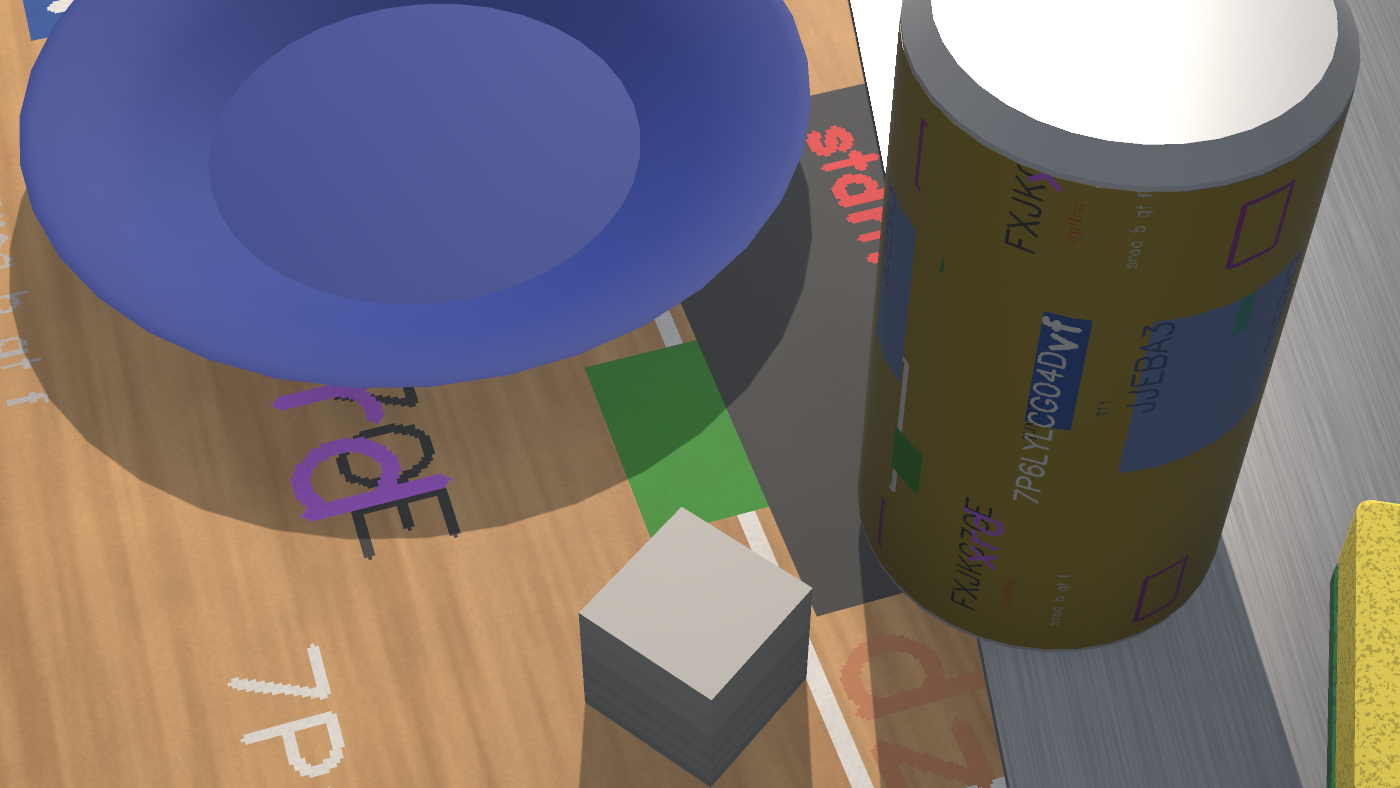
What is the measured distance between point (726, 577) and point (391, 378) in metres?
0.079

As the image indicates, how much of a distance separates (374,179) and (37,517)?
101 millimetres

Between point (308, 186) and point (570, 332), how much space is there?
79 millimetres

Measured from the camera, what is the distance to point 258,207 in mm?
466

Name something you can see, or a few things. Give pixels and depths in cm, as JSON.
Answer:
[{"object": "can", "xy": [1085, 296], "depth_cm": 32.4}]

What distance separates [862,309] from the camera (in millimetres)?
454

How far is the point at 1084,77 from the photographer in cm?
31.4

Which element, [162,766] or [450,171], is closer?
[162,766]

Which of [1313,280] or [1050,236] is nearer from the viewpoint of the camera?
[1050,236]

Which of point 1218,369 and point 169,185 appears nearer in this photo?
point 1218,369

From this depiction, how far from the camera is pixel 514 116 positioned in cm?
48.4

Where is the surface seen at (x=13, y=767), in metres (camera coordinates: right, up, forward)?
(-0.117, -0.064, 0.386)

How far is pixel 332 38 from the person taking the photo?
50.0 cm

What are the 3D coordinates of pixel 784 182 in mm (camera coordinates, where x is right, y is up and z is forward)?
(17, 42, 448)

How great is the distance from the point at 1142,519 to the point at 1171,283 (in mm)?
58

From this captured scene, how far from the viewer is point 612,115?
0.484m

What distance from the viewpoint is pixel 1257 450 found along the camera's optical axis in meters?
0.428

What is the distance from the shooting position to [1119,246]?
31.5 cm
